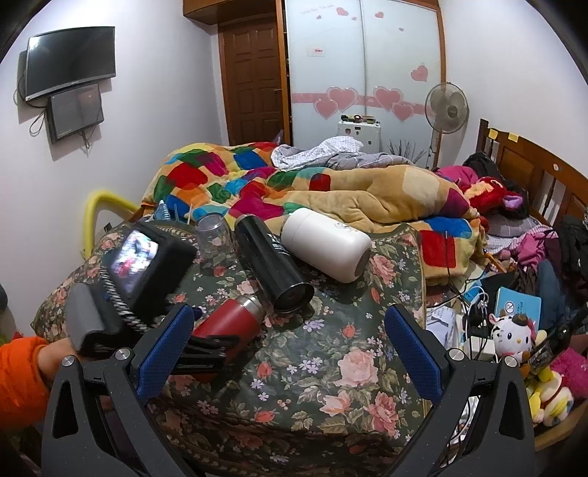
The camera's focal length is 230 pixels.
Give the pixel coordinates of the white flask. (327,244)
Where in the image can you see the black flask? (274,264)
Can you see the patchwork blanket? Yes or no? yes
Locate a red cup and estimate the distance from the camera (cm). (228,323), 25.3 centimeters
